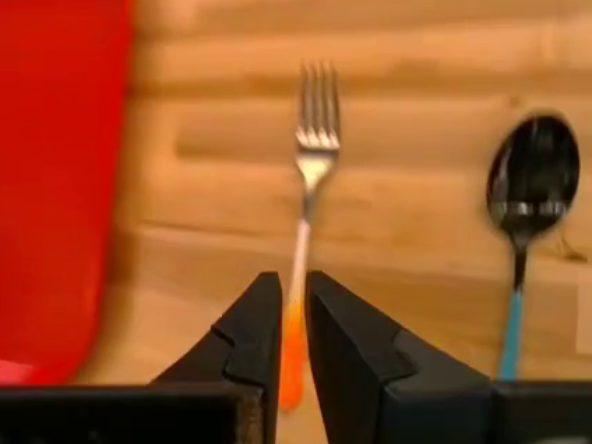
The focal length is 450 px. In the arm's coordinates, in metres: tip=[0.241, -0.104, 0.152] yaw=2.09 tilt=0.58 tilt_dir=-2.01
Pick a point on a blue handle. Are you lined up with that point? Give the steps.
Blue handle: pixel (515, 310)
Where the gripper would land: (373, 272)
Error right in the image ≈ 0.075 m
Error up in the image ≈ -0.018 m
Image right, in the arm's axes = (cos(yaw), sin(yaw)) = (cos(2.09), sin(2.09)) = (-0.496, 0.868)
Image up, in the arm's axes = (-sin(yaw), cos(yaw)) = (-0.868, -0.496)
Move = error right × image right + error up × image up = 0.075 × (-0.496, 0.868) + (-0.018) × (-0.868, -0.496) = (-0.022, 0.074) m
New position = tip + move = (0.241, -0.104) + (-0.022, 0.074) = (0.219, -0.030) m
Length of the move = √((-0.022)² + 0.074²) = 0.077 m
Lined up (within 0.02 m)? 0.077 ≥ 0.02, so no
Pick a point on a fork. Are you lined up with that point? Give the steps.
Fork: pixel (320, 104)
Where the gripper would land: (373, 272)
Error right in the image ≈ -0.031 m
Error up in the image ≈ 0.107 m
Image right, in the arm's axes = (cos(yaw), sin(yaw)) = (cos(2.09), sin(2.09)) = (-0.496, 0.868)
Image up, in the arm's axes = (-sin(yaw), cos(yaw)) = (-0.868, -0.496)
Move = error right × image right + error up × image up = -0.031 × (-0.496, 0.868) + 0.107 × (-0.868, -0.496) = (-0.077, -0.080) m
New position = tip + move = (0.241, -0.104) + (-0.077, -0.080) = (0.164, -0.184) m
Length of the move = √((-0.077)² + (-0.080)²) = 0.111 m
Lined up (within 0.02 m)? 0.111 ≥ 0.02, so no
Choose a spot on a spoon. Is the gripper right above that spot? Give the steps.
Spoon: pixel (534, 171)
Where the gripper would land: (373, 272)
Error right in the image ≈ 0.083 m
Error up in the image ≈ 0.054 m
Image right, in the arm's axes = (cos(yaw), sin(yaw)) = (cos(2.09), sin(2.09)) = (-0.496, 0.868)
Image up, in the arm's axes = (-sin(yaw), cos(yaw)) = (-0.868, -0.496)
Move = error right × image right + error up × image up = 0.083 × (-0.496, 0.868) + 0.054 × (-0.868, -0.496) = (-0.088, 0.045) m
New position = tip + move = (0.241, -0.104) + (-0.088, 0.045) = (0.153, -0.059) m
Length of the move = √((-0.088)² + 0.045²) = 0.099 m
Lined up (within 0.02 m)? 0.099 ≥ 0.02, so no
